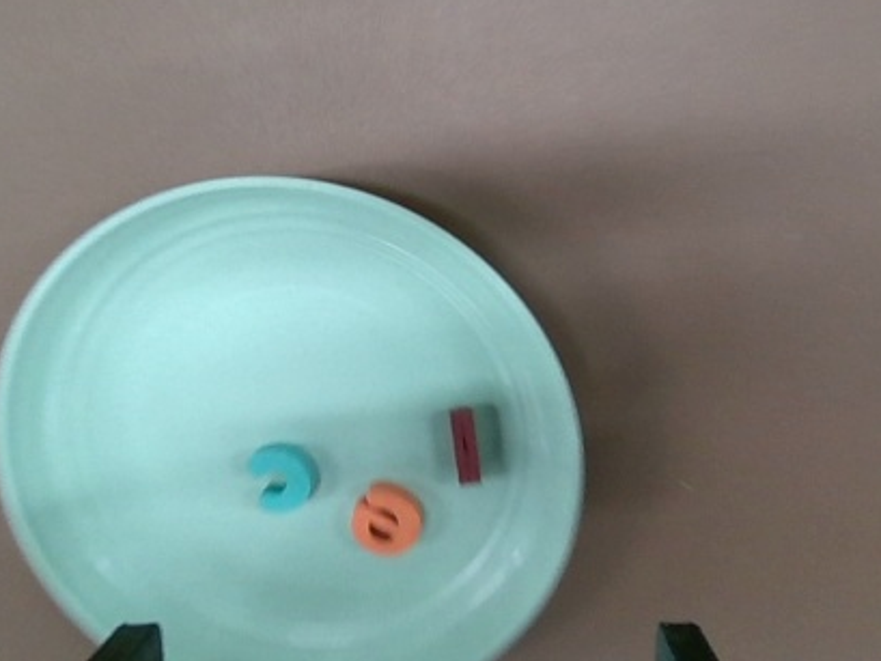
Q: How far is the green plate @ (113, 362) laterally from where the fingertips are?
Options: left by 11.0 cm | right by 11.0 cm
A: left by 11.0 cm
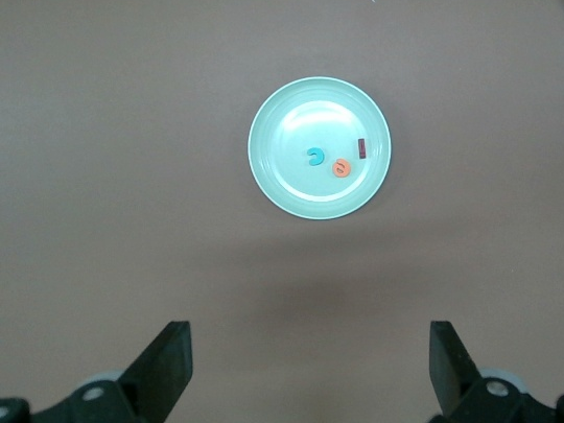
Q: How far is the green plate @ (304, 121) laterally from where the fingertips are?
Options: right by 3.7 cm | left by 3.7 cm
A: left by 3.7 cm
